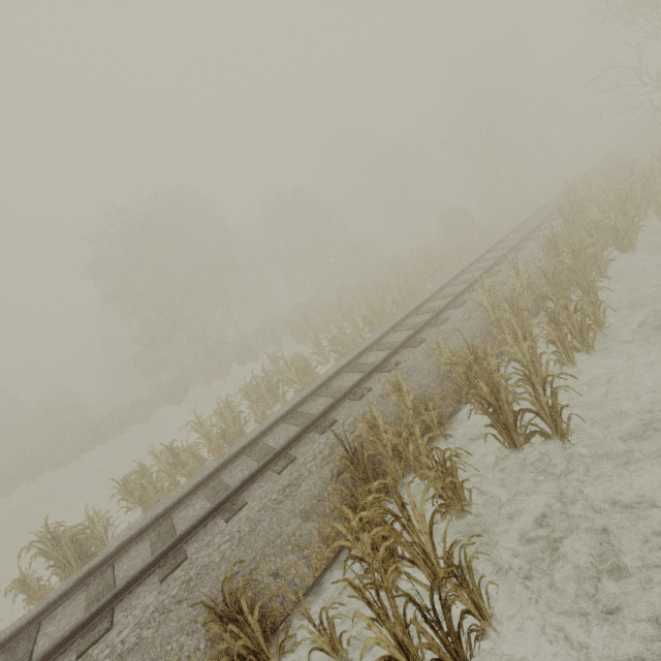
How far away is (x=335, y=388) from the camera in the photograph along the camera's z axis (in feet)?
30.1

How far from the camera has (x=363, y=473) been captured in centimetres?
539

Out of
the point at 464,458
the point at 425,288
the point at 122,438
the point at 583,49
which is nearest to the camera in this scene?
the point at 464,458

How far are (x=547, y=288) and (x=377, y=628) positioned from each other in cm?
795

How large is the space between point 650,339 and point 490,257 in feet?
28.0

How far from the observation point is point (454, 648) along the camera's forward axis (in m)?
3.09

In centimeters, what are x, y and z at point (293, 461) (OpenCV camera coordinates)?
(-75, 269, 680)

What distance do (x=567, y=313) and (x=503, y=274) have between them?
17.9 ft

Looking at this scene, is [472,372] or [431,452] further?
[472,372]

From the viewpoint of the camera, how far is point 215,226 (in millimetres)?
30516

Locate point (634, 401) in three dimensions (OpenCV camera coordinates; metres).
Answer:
(4.91, 1.14, 5.33)

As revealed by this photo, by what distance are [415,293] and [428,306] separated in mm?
3008

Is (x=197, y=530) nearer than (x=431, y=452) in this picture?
No

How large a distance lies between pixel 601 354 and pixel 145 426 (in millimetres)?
25357

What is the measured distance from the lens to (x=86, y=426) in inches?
987

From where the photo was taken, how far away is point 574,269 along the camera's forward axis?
858 cm

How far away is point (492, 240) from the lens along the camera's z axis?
19.5 metres

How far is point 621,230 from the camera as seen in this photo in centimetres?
962

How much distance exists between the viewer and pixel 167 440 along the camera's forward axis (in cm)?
1708

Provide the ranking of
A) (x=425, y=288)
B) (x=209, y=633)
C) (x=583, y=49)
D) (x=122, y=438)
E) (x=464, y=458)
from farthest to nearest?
(x=583, y=49) > (x=122, y=438) > (x=425, y=288) > (x=464, y=458) > (x=209, y=633)

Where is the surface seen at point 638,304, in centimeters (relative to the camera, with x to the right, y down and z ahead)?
(705, -60, 756)

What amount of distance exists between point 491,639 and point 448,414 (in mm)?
3781

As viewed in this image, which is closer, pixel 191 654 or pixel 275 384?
pixel 191 654
